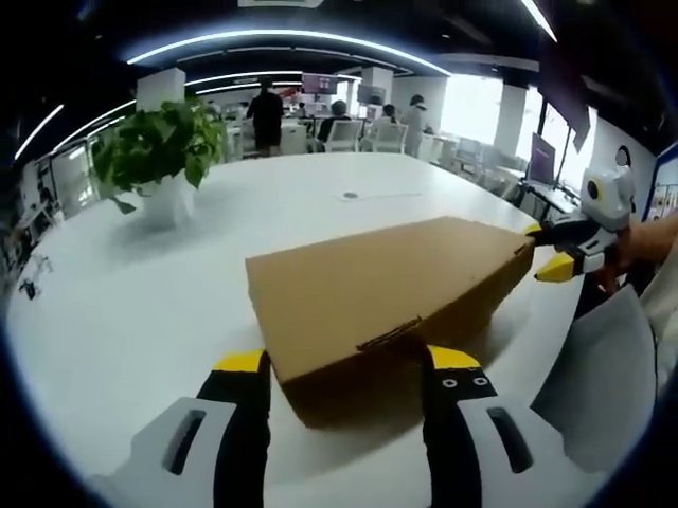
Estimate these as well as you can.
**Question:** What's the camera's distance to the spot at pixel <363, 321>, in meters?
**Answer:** 0.112m

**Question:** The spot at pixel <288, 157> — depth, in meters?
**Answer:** 0.974m

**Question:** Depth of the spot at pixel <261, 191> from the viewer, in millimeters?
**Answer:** 599mm

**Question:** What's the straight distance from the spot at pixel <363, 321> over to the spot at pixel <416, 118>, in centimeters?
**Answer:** 386.6cm

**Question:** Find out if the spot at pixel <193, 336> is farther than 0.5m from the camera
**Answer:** No

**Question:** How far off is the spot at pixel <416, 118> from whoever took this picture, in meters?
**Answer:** 3.063m

